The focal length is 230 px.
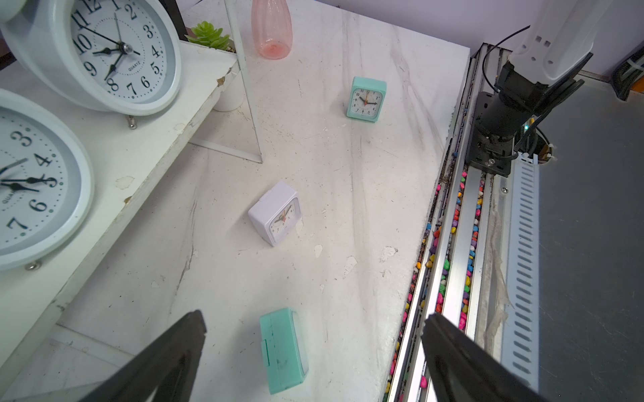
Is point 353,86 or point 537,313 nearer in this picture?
point 537,313

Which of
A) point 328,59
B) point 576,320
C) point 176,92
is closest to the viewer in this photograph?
point 176,92

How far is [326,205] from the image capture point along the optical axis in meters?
0.348

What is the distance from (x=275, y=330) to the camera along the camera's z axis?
8.38 inches

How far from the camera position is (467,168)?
402mm

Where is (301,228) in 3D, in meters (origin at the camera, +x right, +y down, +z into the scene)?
(-0.022, 0.041, 0.328)

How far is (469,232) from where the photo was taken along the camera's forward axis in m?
0.342

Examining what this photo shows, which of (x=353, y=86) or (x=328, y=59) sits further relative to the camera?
(x=328, y=59)

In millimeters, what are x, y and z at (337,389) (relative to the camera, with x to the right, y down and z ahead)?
(23, 194, 243)

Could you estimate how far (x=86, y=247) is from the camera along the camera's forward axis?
13.8cm

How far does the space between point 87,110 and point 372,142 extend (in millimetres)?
374

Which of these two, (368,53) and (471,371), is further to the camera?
(368,53)

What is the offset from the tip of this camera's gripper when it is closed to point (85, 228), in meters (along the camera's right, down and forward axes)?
(-0.148, -0.032, 0.048)

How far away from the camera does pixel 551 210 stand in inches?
14.25

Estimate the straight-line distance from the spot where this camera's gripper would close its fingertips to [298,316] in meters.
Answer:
0.199

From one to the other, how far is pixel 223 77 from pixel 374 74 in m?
0.397

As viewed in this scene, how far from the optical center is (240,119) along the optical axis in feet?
1.389

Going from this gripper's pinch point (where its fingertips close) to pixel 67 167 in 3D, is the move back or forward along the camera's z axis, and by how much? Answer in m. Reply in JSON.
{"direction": "forward", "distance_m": 0.038}

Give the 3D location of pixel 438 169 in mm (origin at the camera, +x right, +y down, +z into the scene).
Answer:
(216, -48, 395)

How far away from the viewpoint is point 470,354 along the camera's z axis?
2.83 inches

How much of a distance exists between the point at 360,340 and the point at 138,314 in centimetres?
26.5

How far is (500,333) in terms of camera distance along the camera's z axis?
27.5cm

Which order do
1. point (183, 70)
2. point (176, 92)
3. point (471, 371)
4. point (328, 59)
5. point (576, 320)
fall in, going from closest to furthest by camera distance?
1. point (471, 371)
2. point (176, 92)
3. point (183, 70)
4. point (576, 320)
5. point (328, 59)

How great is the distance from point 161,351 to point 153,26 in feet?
0.684

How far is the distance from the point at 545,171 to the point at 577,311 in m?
0.223

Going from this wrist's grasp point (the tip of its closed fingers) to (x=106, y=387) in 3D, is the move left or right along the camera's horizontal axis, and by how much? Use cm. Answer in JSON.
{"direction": "left", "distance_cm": 5.6}

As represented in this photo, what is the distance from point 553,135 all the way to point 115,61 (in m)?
0.671
